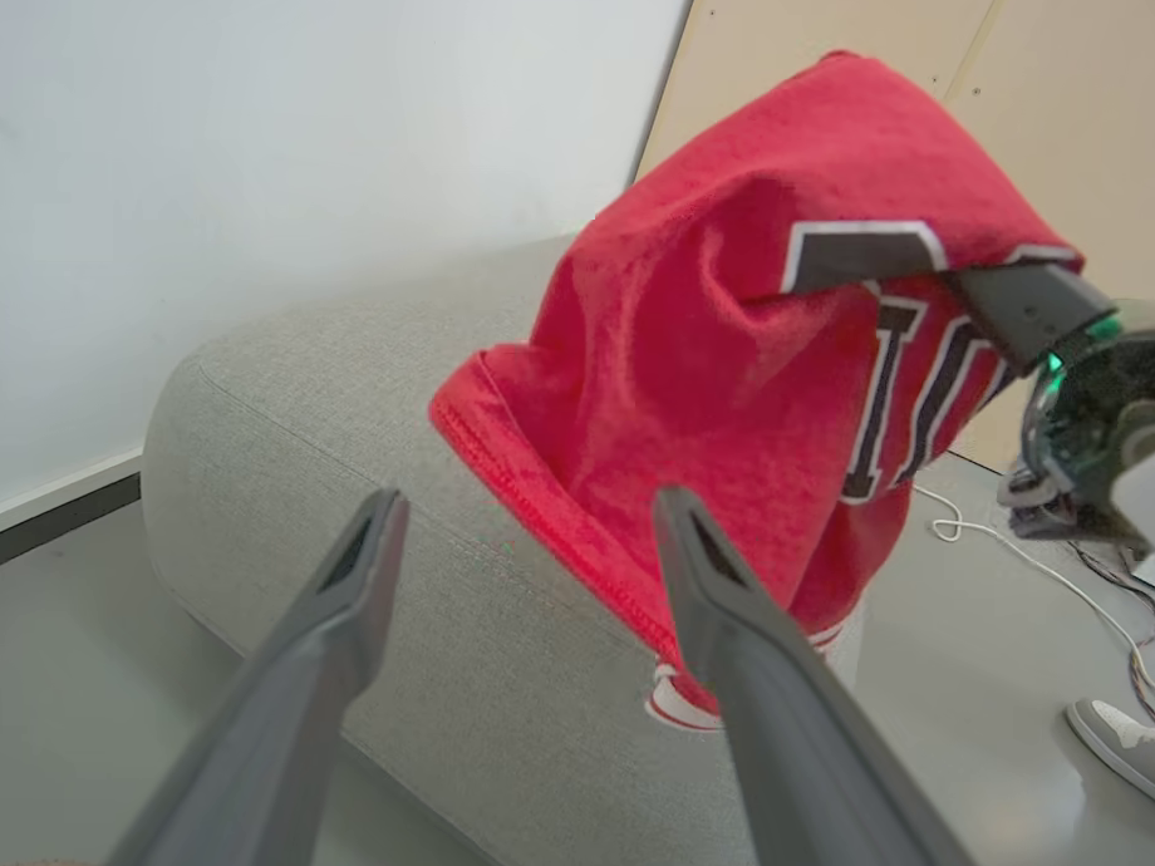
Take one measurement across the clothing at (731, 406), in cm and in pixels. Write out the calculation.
Actual span: about 15.8 cm
Edges: (572, 572), (979, 148)
Apparent span = sqrt((979 - 572)^2 + (572 - 148)^2) = 588 px
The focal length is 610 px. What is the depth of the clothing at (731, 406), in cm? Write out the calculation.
Depth = focal length * actual span / apparent span = 610 * 15.8 / 588 = 16.4 cm
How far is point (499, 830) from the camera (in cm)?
41.8
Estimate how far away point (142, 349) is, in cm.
67.4
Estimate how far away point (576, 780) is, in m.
0.359
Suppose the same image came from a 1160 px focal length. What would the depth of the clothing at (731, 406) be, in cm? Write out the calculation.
Depth = focal length * actual span / apparent span = 1160 * 15.8 / 588 = 31.2 cm
